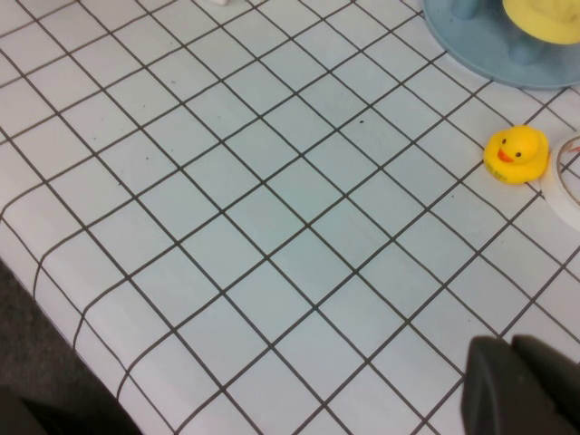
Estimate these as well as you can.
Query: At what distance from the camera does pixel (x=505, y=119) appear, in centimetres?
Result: 48.2
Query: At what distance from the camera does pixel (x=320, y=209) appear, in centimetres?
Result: 41.6
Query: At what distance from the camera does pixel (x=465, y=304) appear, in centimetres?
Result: 39.2
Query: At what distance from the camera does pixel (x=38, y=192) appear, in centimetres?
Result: 39.8
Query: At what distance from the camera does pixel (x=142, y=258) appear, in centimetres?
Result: 38.2
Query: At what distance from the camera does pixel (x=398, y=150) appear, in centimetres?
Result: 45.1
